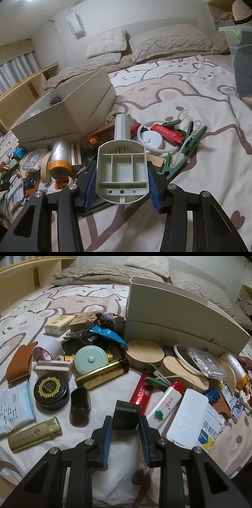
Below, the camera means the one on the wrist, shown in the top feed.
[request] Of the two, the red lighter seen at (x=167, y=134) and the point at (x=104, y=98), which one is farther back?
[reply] point at (x=104, y=98)
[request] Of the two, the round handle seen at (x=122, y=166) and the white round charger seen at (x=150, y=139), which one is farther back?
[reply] white round charger
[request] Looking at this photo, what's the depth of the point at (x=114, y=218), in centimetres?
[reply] 11.5
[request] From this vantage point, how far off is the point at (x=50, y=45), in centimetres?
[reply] 105.6
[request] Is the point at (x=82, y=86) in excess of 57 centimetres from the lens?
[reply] No.
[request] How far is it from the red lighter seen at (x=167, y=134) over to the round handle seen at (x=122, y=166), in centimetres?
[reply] 11.5
